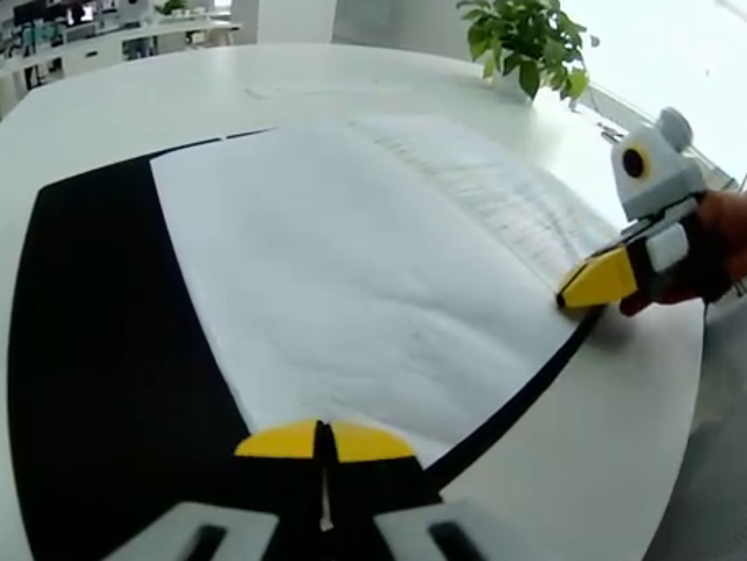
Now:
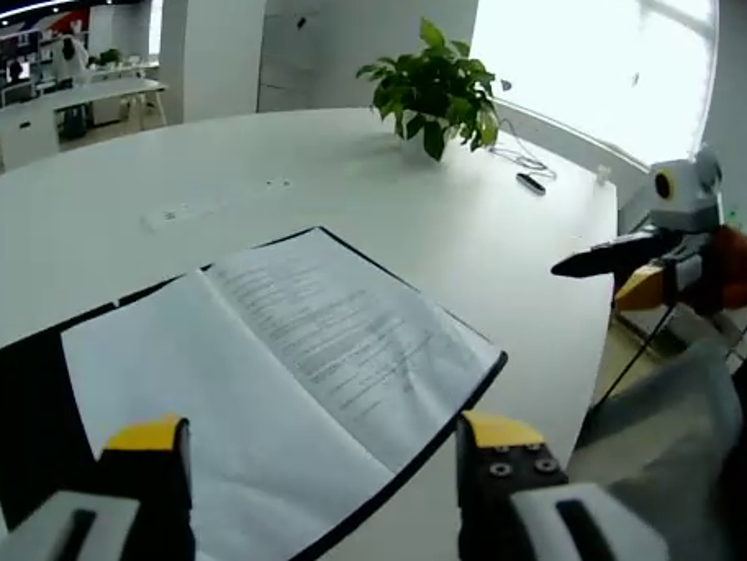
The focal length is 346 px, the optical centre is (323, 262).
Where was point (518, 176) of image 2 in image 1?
[602, 133]
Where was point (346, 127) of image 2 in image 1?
[436, 63]
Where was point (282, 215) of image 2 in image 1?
[398, 103]
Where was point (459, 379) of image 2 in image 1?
hidden
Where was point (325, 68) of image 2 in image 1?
[400, 25]
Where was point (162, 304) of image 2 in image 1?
[283, 138]
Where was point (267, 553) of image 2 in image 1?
[462, 410]
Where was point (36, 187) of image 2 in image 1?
[115, 77]
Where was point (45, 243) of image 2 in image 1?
[129, 105]
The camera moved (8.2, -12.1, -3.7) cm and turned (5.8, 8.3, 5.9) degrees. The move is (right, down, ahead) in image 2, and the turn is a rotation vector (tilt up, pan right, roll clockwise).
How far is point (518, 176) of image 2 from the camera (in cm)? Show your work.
In image 1: (602, 133)
Lens distortion: too large to triangulate
Estimated depth ≈ 90.6 cm
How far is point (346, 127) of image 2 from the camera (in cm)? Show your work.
In image 1: (436, 63)
Lens distortion: too large to triangulate
Estimated depth ≈ 109.4 cm
